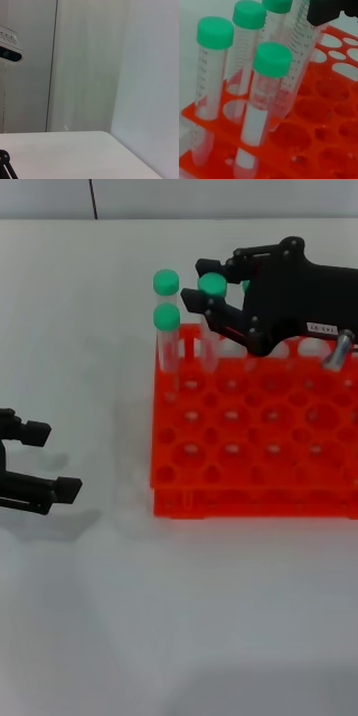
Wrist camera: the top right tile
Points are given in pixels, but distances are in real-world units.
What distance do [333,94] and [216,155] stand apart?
0.323ft

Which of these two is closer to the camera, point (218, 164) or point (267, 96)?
point (267, 96)

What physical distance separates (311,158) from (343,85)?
0.09 meters

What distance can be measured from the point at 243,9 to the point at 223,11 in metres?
0.24

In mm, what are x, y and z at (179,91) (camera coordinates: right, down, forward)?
(-72, 1, 366)

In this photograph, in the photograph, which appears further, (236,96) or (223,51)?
(236,96)

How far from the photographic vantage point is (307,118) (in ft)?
0.99

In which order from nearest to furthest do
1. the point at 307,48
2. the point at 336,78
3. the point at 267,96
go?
the point at 267,96, the point at 307,48, the point at 336,78

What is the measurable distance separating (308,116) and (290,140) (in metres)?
0.03

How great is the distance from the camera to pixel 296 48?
0.28 metres

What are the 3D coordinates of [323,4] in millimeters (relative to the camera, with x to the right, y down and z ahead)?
(29, -45, 235)

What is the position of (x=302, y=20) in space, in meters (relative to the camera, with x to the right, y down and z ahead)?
(0.021, -0.041, 0.269)

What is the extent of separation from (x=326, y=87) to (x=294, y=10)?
67 millimetres

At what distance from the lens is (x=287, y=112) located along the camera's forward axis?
0.29m

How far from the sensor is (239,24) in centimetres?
26.5

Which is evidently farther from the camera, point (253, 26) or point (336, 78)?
point (336, 78)

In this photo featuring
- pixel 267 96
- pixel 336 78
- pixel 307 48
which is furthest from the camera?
pixel 336 78

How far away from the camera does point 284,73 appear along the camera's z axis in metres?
0.23

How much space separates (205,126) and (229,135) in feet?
0.05

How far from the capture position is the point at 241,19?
26.2 centimetres

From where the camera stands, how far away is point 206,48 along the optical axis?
23.7 cm

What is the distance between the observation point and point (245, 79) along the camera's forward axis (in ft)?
0.94

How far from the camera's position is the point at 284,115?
0.29 meters
